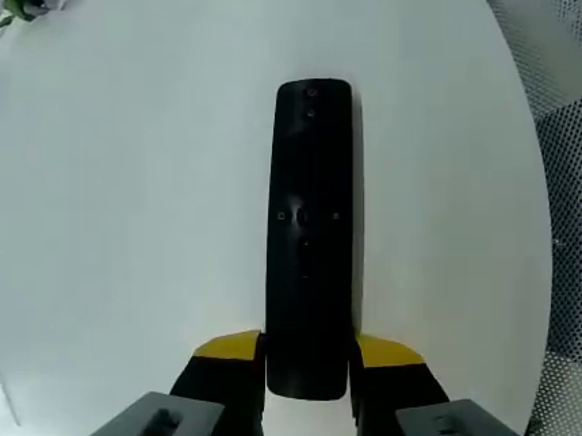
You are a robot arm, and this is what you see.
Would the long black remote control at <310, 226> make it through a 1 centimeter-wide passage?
No
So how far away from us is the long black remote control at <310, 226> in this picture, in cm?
11.5 centimeters
